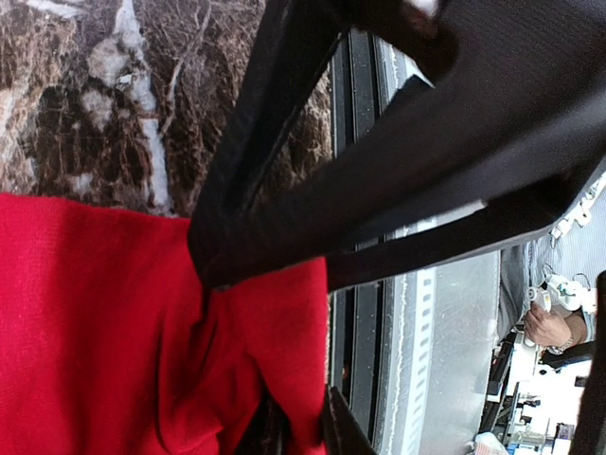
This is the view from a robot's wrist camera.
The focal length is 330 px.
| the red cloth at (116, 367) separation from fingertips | 5.5 centimeters |
